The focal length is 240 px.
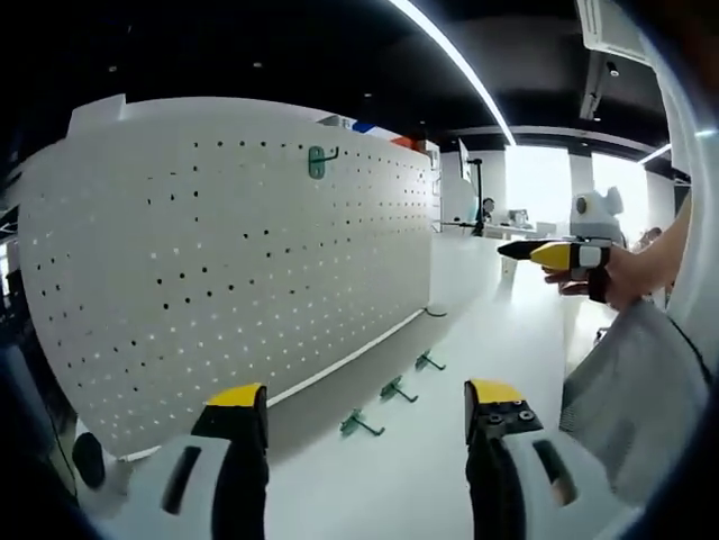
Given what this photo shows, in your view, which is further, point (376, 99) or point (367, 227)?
point (376, 99)

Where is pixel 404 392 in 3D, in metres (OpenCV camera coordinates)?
(0.061, 0.169, 0.311)

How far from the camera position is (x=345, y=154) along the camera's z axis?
0.310 metres

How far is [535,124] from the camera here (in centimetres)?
312.4

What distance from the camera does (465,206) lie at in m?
4.806

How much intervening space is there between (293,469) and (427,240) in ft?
1.649

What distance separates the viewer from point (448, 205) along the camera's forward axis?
16.443 ft

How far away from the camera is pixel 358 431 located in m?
0.245

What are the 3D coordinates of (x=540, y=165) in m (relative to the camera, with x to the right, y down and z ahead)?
(3.996, -2.443, 3.803)

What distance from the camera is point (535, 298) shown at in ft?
1.894

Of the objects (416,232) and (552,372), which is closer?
(552,372)

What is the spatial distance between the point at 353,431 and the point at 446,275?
71.0cm

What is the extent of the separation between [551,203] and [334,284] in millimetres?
5731

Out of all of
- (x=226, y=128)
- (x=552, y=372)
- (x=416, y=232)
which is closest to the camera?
(x=226, y=128)

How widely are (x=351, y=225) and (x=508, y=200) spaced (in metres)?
5.548

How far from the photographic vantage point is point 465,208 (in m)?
4.813

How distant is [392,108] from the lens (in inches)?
122.63

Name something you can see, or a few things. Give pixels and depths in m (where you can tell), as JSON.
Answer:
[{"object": "white pegboard", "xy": [225, 260], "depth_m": 0.218}, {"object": "white table", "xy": [483, 293], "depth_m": 0.661}, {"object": "grey sleeve", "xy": [629, 394]}]
